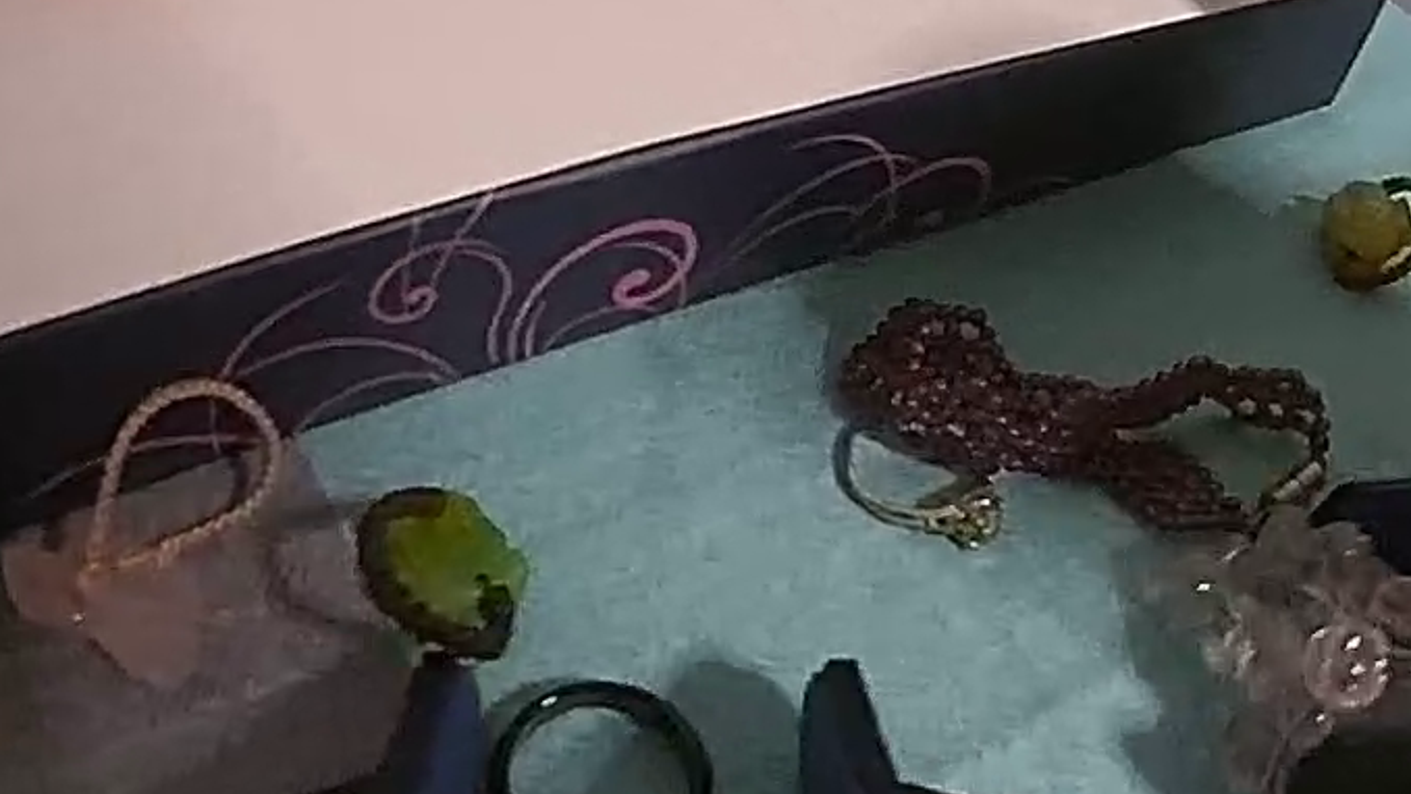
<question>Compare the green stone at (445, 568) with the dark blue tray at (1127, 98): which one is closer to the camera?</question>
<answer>green stone</answer>
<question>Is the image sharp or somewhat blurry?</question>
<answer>Somewhat blurry</answer>
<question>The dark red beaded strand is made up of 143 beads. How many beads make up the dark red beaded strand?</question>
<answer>143 beads</answer>
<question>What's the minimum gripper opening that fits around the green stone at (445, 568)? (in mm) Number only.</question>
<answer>22</answer>
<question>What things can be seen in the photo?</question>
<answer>A dark panel with pink swirls, a bundle of dark red beads, rings, green stone-like pieces, a loop of light cord and clear beads, on a light blue surface.</answer>
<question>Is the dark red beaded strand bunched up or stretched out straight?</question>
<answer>Bunched up</answer>
